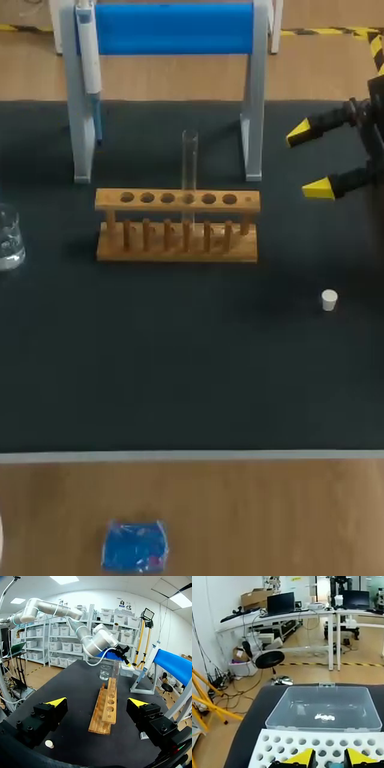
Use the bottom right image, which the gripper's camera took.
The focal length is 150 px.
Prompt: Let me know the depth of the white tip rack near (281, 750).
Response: It's 4.9 in away.

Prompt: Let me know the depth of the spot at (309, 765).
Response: It's 3.0 in away.

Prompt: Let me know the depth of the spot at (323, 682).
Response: It's 62.7 in away.

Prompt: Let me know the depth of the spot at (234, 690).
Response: It's 72.7 in away.

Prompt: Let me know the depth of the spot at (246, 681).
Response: It's 77.4 in away.

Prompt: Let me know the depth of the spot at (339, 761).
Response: It's 3.9 in away.

